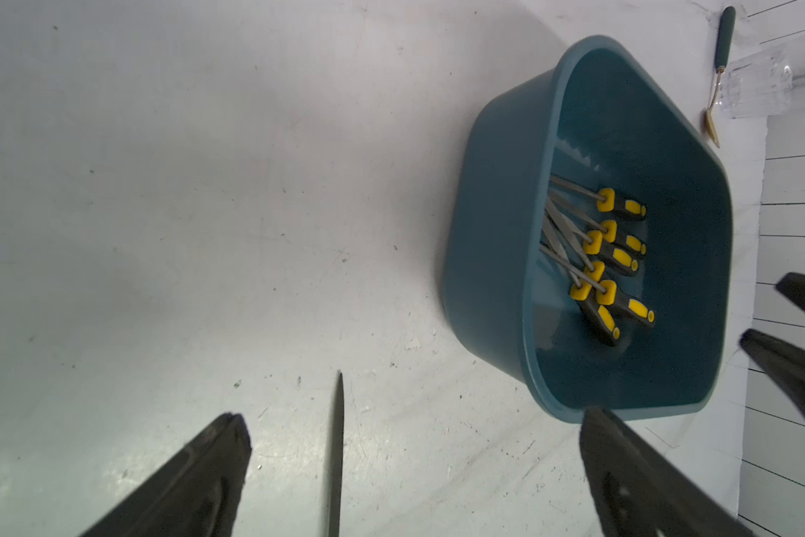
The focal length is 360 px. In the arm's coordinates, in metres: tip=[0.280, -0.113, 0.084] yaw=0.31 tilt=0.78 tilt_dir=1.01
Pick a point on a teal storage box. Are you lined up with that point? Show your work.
Teal storage box: at (589, 124)
Going straight down, the gripper lands at: (301, 349)
Error right in the picture: about 0.172 m
Error up in the picture: about 0.109 m
Picture right, in the arm's axes = (cos(yaw), sin(yaw)) = (cos(0.31), sin(0.31)) = (0.952, 0.305)
Picture up, in the arm's axes = (-sin(yaw), cos(yaw)) = (-0.305, 0.952)
Move = error right * picture right + error up * picture up = 0.172 * (0.952, 0.305) + 0.109 * (-0.305, 0.952) = (0.130, 0.156) m
Target = tip + move = (0.280, -0.113) + (0.130, 0.156) = (0.410, 0.043) m
Length of the move = sqrt(0.130^2 + 0.156^2) = 0.203 m
Lined up (within 0.02 m)? 0.203 >= 0.02, so no
